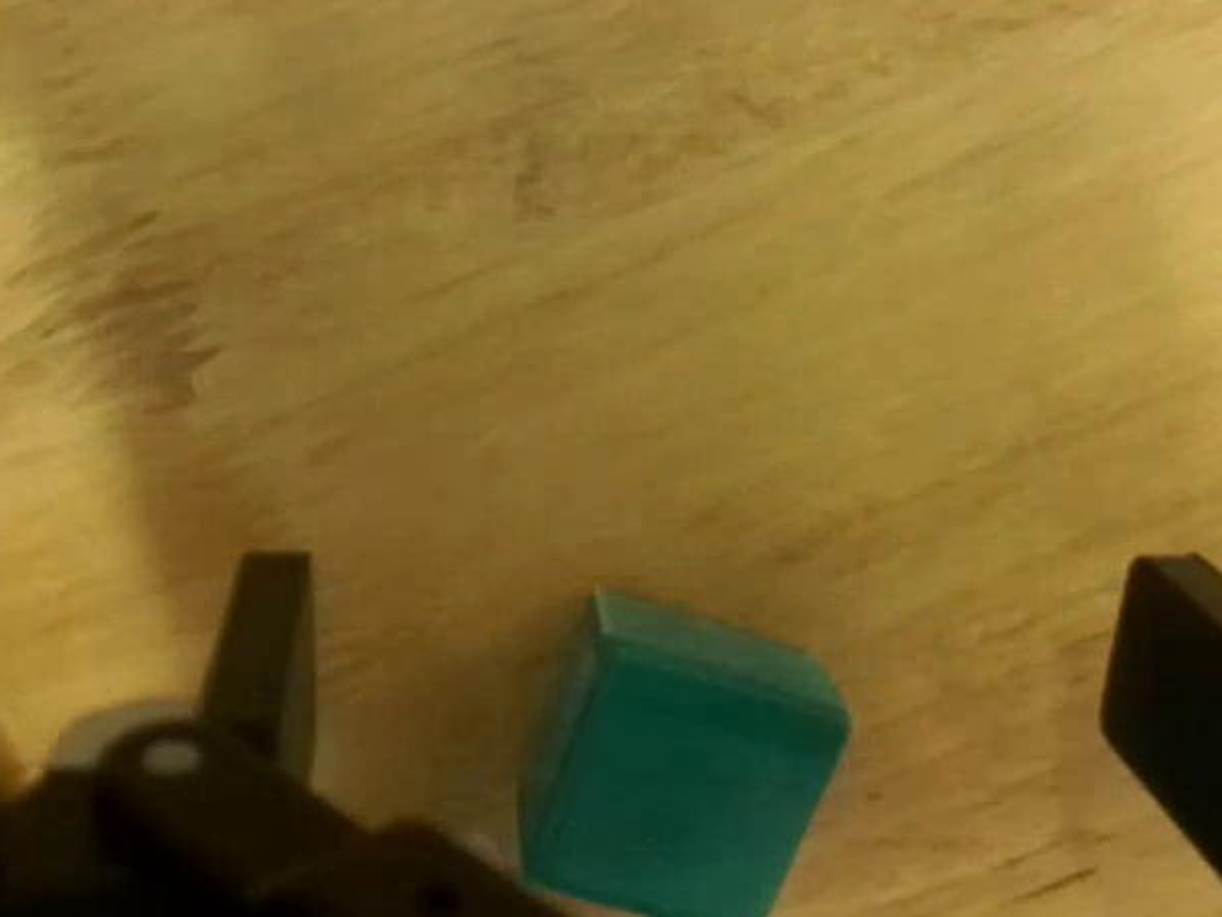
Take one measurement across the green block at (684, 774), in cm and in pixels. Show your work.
True size ≈ 3.6 cm
Edges: (542, 727), (813, 817)
Size in the image = sqrt((813 - 542)^2 + (817 - 727)^2) = 286 px
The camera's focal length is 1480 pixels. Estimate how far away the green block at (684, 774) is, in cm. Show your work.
Depth = focal length * true size / size in the image = 1480 * 3.6 / 286 = 18.6 cm
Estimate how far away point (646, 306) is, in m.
0.19
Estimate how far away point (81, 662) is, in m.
0.21
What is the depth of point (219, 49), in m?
0.19
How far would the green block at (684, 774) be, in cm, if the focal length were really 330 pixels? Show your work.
Depth = focal length * true size / size in the image = 330 * 3.6 / 286 = 4.2 cm
